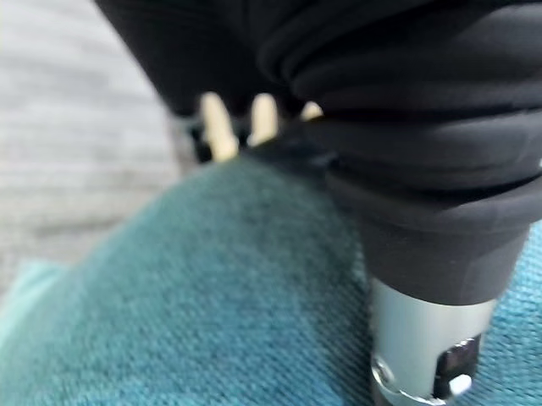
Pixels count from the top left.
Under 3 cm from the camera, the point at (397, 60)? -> no
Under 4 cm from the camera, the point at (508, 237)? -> no
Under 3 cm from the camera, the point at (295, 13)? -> no
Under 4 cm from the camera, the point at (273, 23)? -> no
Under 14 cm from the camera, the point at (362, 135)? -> yes
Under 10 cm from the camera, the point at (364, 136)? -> yes
